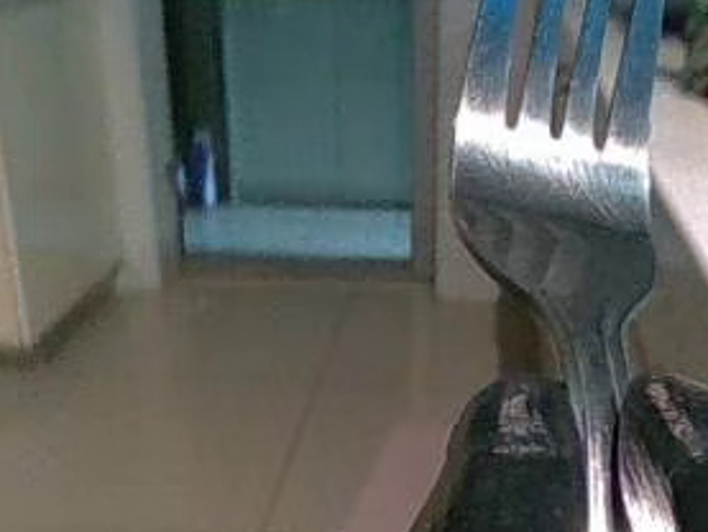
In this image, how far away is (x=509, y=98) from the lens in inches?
5.18

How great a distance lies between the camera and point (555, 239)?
11.9cm

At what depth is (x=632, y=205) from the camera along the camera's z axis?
12.3 centimetres

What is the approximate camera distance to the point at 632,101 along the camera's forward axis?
132 mm

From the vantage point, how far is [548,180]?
0.410 ft

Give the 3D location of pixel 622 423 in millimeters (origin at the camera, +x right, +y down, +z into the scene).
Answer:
(23, 13, 85)

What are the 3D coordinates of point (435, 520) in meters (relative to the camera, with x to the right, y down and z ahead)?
(0.006, 0.018, 0.071)

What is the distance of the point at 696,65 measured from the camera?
31.56 inches

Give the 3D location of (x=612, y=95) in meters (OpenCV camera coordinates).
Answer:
(0.037, -0.024, 0.148)

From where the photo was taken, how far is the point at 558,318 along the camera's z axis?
108 millimetres

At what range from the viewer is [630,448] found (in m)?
0.080

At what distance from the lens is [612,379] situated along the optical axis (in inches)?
3.91
